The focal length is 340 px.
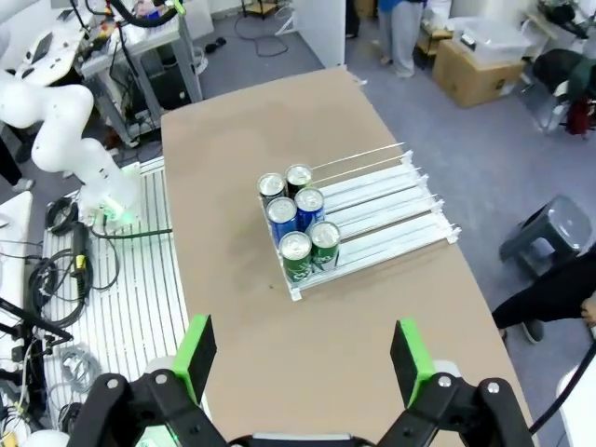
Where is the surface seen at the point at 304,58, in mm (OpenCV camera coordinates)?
(59, -1336, 2345)

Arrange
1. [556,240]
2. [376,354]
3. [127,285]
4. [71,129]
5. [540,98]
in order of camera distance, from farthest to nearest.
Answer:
1. [540,98]
2. [556,240]
3. [127,285]
4. [71,129]
5. [376,354]

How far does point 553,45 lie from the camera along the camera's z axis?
1.957 meters

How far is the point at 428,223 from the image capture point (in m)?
0.705

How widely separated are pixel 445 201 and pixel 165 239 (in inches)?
58.66

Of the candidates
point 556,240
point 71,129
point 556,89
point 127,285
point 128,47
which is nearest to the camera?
point 71,129

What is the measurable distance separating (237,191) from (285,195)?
0.582ft

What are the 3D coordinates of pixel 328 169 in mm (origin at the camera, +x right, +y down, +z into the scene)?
(74, -151, 795)

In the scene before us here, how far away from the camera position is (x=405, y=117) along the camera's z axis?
2036mm

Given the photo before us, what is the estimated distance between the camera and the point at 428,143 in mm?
1934

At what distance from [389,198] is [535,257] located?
53.19 inches

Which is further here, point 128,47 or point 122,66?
point 122,66

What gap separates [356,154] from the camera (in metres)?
0.813

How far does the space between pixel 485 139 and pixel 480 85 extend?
0.377 metres

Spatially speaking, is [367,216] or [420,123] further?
[420,123]

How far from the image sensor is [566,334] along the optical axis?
4.399 ft

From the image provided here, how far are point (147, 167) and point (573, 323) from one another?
218.4 centimetres

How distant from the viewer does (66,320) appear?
77.4 centimetres

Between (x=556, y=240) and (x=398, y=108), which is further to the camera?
(x=398, y=108)

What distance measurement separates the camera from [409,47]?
6.549 feet

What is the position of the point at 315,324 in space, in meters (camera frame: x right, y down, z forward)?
(0.035, 0.179, 0.630)

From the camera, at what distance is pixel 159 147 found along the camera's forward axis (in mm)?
2042

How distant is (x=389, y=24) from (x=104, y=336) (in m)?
2.380
